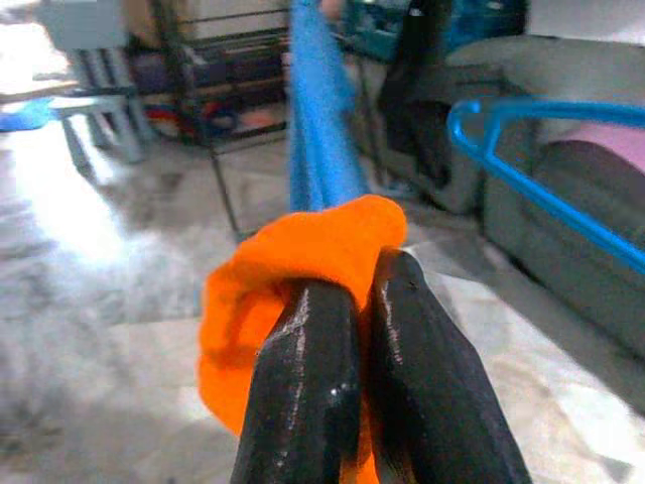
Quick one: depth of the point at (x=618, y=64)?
97.7 centimeters
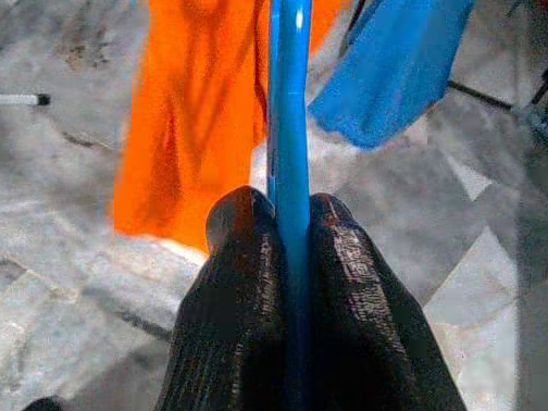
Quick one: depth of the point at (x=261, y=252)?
6.9 centimeters
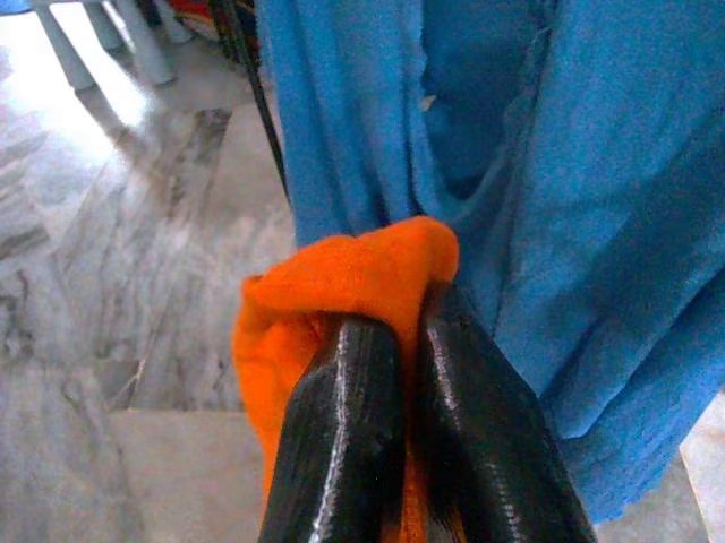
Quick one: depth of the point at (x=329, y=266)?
7.9 centimeters
